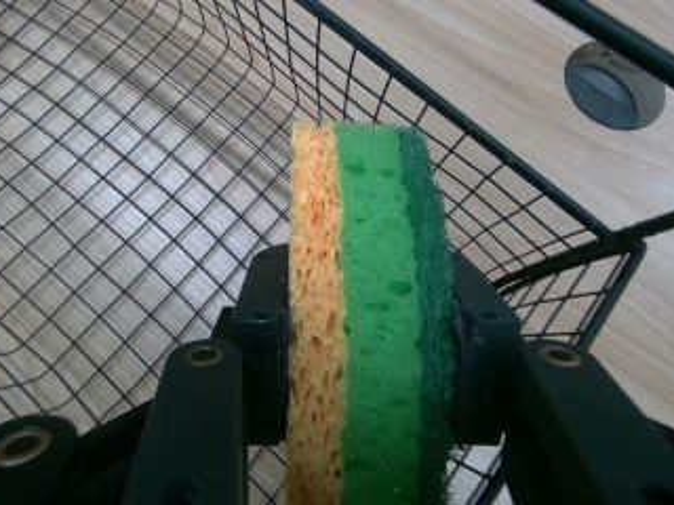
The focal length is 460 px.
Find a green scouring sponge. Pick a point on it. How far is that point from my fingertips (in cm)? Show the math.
Where the fingertips would meet: at (353, 287), depth ~ 11.2 cm
Green scouring sponge: at (371, 365), depth ~ 7.4 cm
Ahead = object depth - fingertip depth = 7.4 - 11.2 = -3.8 cm
Right of the fingertips ~ 0.0 cm
Down from the fingertips ~ 1.0 cm
Straight-line distance = sqrt(ahead**2 + right**2 + down**2) = sqrt((-3.8)**2 + 0.0**2 + 1.0**2) = 3.9 cm
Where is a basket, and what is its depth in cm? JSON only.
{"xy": [81, 188], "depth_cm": 18.2}
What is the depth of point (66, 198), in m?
0.18
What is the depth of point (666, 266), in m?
0.19
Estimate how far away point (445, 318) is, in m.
0.08
